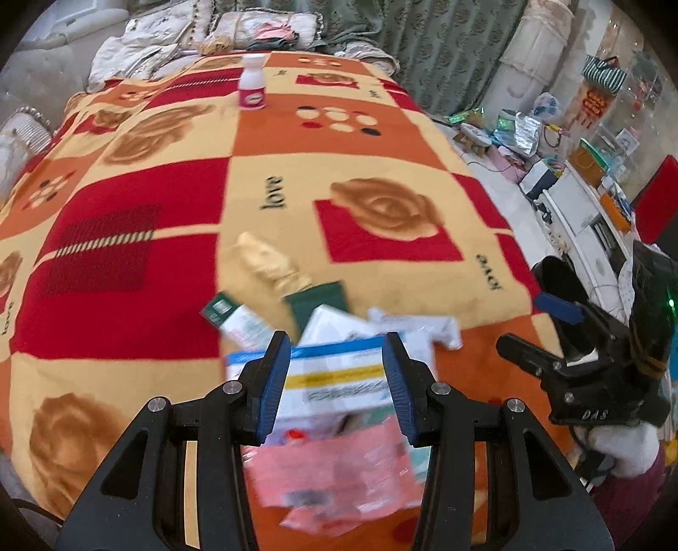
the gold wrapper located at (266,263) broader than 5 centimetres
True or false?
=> false
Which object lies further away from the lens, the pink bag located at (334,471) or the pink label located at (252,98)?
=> the pink label
